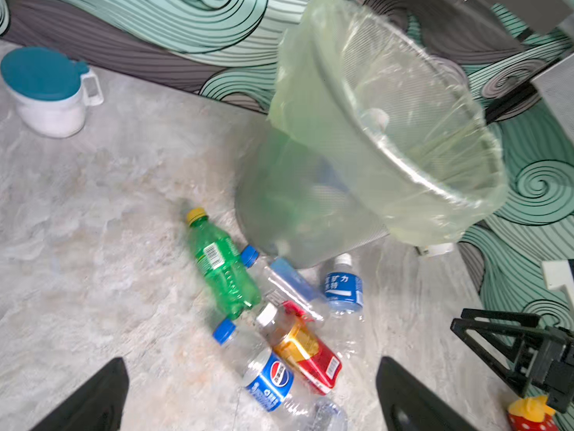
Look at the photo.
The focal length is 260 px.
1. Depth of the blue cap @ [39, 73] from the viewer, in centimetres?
About 34.0 centimeters
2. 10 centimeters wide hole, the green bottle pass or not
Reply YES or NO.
YES
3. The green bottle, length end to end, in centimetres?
About 15.4 centimeters
